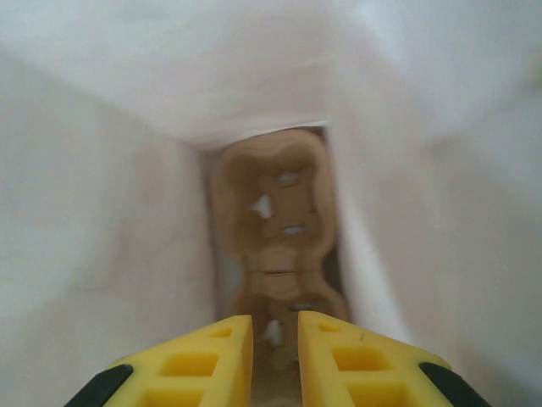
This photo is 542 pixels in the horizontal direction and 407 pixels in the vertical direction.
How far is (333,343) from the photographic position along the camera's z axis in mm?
71

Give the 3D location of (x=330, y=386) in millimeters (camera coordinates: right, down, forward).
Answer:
(10, 31, 56)

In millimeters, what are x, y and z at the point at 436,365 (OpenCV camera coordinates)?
(31, 31, 62)

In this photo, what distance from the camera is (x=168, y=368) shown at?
0.07 metres

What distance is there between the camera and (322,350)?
0.07 m

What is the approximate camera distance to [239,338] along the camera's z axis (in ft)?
0.25

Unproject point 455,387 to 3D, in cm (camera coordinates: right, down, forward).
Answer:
(3.1, 3.1, 5.5)

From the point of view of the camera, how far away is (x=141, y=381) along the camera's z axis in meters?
0.06

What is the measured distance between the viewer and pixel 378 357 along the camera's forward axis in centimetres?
6.9

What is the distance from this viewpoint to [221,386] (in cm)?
5.7

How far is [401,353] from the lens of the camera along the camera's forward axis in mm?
67

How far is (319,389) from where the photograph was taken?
59 millimetres
